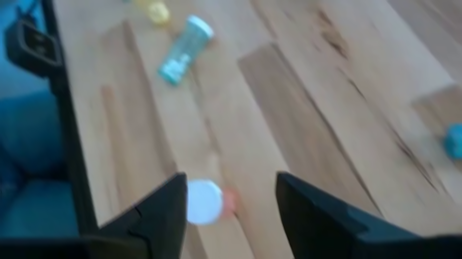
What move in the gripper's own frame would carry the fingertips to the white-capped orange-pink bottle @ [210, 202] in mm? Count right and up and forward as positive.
-11, -33, +34

